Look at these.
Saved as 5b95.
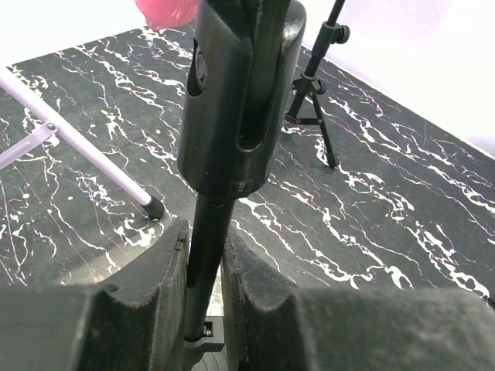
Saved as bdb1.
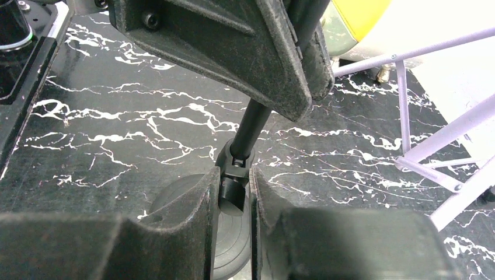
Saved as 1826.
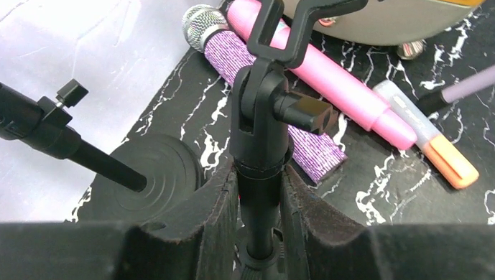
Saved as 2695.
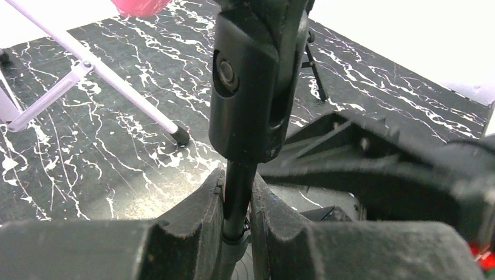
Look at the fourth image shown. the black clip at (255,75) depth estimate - 6.3 cm
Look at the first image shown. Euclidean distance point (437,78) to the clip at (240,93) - 66.9 cm
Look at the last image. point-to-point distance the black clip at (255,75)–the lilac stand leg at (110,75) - 26.2 cm
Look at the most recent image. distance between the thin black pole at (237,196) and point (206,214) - 2.0 cm
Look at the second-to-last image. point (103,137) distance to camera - 33.5 cm
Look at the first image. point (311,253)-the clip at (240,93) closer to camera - the clip at (240,93)
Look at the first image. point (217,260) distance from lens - 11.6 cm
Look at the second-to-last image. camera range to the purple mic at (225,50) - 31.2 cm
